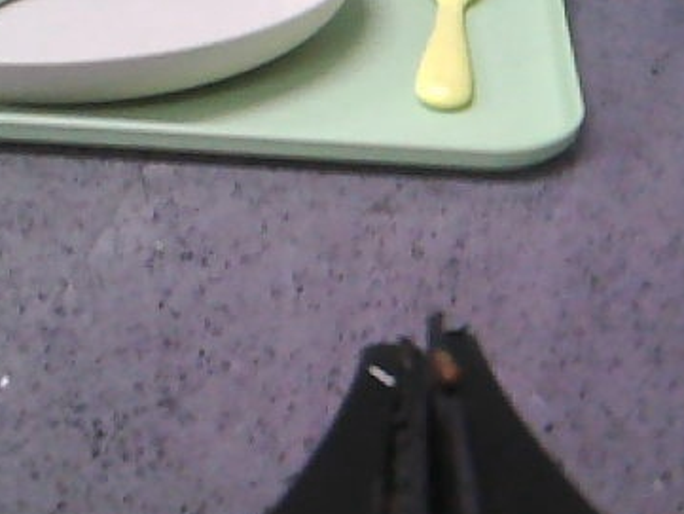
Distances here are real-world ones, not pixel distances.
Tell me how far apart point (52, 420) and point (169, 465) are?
0.109 feet

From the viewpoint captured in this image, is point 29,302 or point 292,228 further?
point 292,228

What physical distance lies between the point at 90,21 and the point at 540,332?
0.850 feet

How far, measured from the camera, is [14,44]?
0.392 m

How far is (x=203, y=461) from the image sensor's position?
0.728 ft

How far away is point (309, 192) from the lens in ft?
1.015

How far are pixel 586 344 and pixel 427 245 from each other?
59 mm

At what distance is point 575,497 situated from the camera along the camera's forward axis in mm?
80

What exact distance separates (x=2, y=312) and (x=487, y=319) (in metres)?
0.132

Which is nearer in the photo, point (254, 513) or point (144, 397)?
point (254, 513)

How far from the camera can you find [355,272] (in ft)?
0.903

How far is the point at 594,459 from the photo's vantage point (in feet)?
0.720

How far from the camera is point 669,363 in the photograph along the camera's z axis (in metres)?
0.243

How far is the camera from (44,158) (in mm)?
329

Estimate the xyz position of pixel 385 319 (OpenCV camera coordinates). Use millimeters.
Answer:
(12, 17, 259)

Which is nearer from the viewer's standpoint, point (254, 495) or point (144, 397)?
point (254, 495)

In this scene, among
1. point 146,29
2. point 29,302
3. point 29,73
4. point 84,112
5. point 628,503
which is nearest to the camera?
point 628,503

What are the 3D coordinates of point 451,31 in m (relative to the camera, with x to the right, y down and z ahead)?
(0.047, -0.097, 0.395)

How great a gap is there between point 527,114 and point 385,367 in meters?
0.257

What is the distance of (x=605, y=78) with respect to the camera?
374 mm

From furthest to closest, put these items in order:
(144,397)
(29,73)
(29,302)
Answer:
(29,73), (29,302), (144,397)

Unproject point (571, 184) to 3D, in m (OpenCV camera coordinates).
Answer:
(0.077, -0.024, 0.311)

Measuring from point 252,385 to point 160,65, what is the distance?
0.135m
